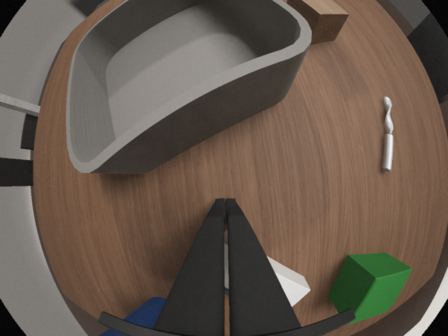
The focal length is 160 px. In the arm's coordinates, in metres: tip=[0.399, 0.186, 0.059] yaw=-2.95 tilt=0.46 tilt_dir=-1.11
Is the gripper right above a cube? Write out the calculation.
Cube: pixel (320, 20)
Spot straight below the gripper: (226, 202)
Gap right in the picture ≈ 0.098 m
Gap up in the picture ≈ 0.162 m
Picture right, in the arm's axes = (cos(yaw), sin(yaw)) = (cos(-2.95), sin(-2.95)) = (-0.982, -0.190)
Picture up, in the arm's axes = (-sin(yaw), cos(yaw)) = (0.190, -0.982)
Move = gap right * picture right + gap up * picture up = 0.098 * (-0.982, -0.190) + 0.162 * (0.190, -0.982) = (-0.065, -0.178) m
New position = tip + move = (0.399, 0.186) + (-0.065, -0.178) = (0.334, 0.008) m
Length of the move = sqrt((-0.065)^2 + (-0.178)^2) = 0.189 m
Lined up (within 0.02 m)? 0.189 >= 0.02, so no
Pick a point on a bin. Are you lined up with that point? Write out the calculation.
Bin: pixel (170, 65)
Spot straight below the gripper: (226, 202)
Gap right in the picture ≈ -0.057 m
Gap up in the picture ≈ 0.138 m
Picture right, in the arm's axes = (cos(yaw), sin(yaw)) = (cos(-2.95), sin(-2.95)) = (-0.982, -0.190)
Picture up, in the arm's axes = (-sin(yaw), cos(yaw)) = (0.190, -0.982)
Move = gap right * picture right + gap up * picture up = -0.057 * (-0.982, -0.190) + 0.138 * (0.190, -0.982) = (0.082, -0.125) m
New position = tip + move = (0.399, 0.186) + (0.082, -0.125) = (0.481, 0.061) m
Length of the move = sqrt(0.082^2 + (-0.125)^2) = 0.149 m
Lined up (within 0.02 m)? 0.149 >= 0.02, so no
